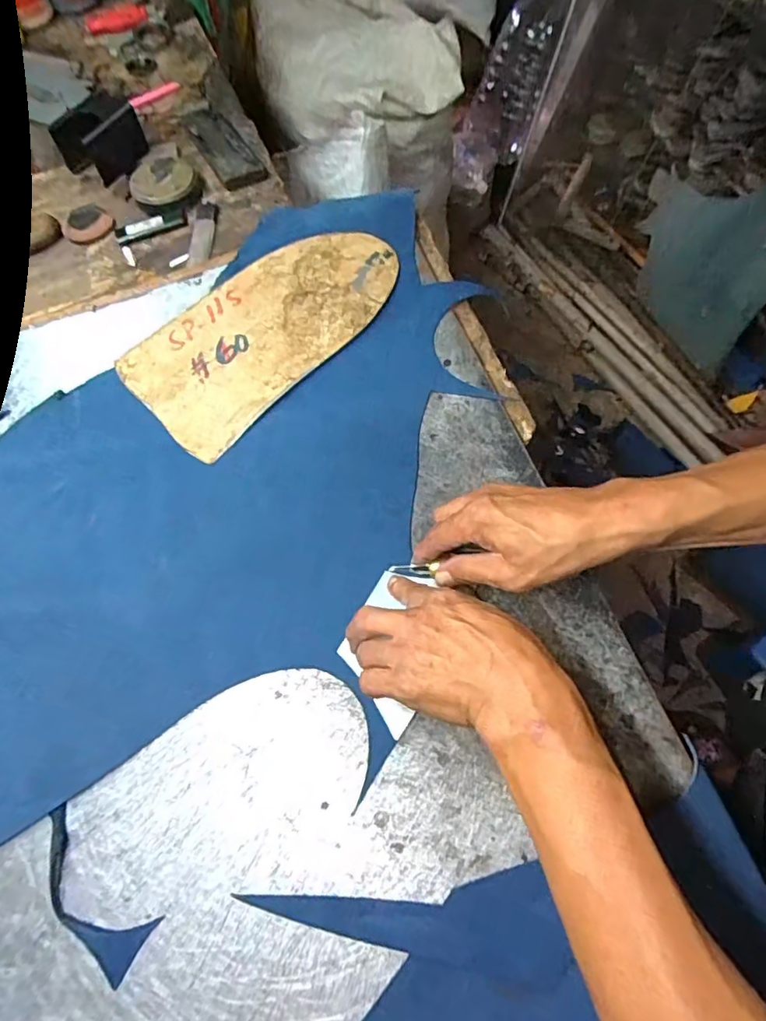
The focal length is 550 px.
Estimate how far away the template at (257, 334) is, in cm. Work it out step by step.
Edge pixels: (164, 428), (378, 238)
Physical size ≈ 27.9 cm
Apparent size = √((378 - 164)² + (428 - 238)²) = 286 px
Distance = focal length × physical size / apparent size = 550 × 27.9 / 286 = 53.7 cm
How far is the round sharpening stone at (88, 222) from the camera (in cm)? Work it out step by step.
Edge pixels: (62, 224), (115, 224)
Physical size ≈ 6.1 cm
Apparent size = 115 - 62 = 53 px
Distance = focal length × physical size / apparent size = 550 × 6.1 / 53 = 63.3 cm
